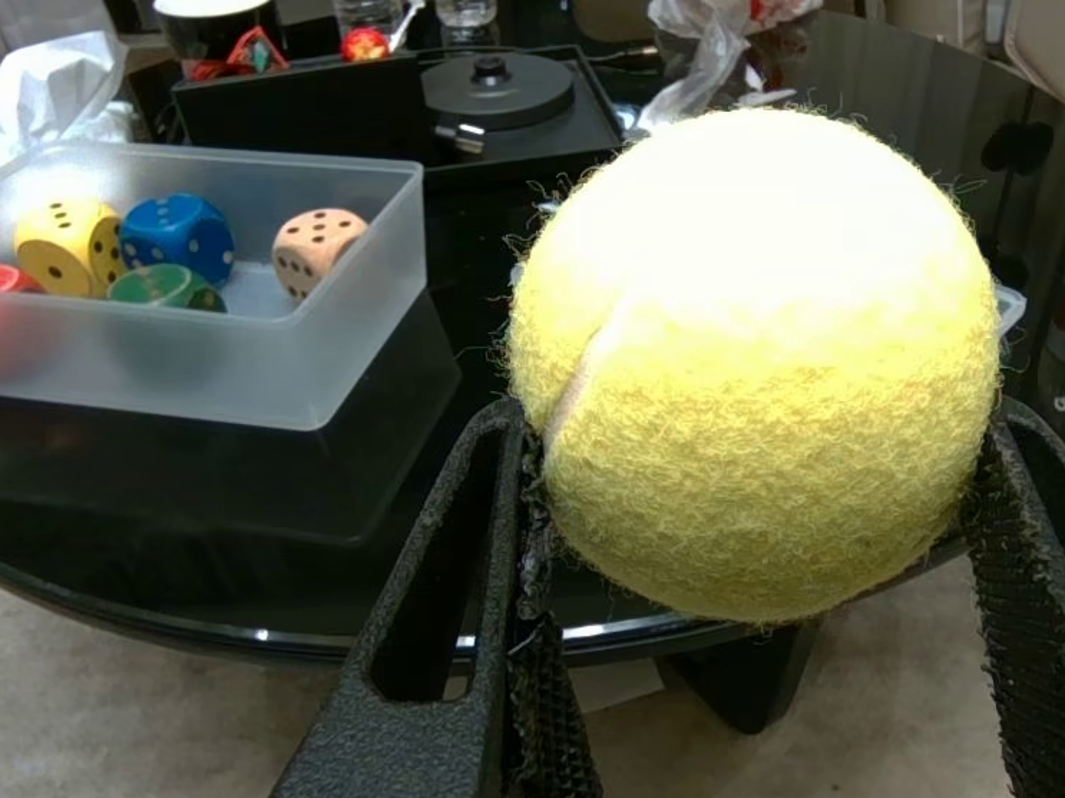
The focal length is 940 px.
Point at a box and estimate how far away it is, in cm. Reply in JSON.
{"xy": [254, 366], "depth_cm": 46.0}
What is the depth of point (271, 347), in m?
0.45
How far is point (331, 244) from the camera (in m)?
0.54
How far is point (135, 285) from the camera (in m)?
0.50
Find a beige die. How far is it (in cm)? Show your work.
Location: (318, 234)
Opposite edges: (279, 279), (339, 209)
Size in pixels = √((339 − 279)² + (279 − 209)²) = 92 px
Real size ≈ 5.4 cm
Distance = focal length × real size / size in pixels = 940 × 5.4 / 92 = 55.2 cm
